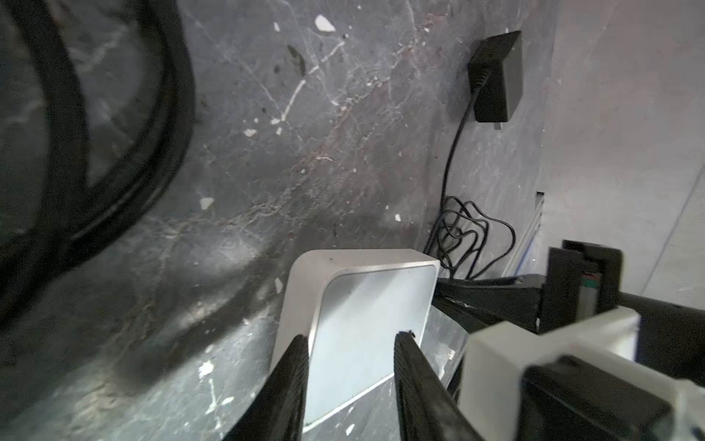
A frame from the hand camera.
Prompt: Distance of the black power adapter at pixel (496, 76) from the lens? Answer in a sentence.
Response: Measured from the camera, the black power adapter at pixel (496, 76) is 6.8 inches away.

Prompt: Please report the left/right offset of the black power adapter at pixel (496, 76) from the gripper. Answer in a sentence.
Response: The lateral move that lines the hand up with the black power adapter at pixel (496, 76) is 4.1 inches right.

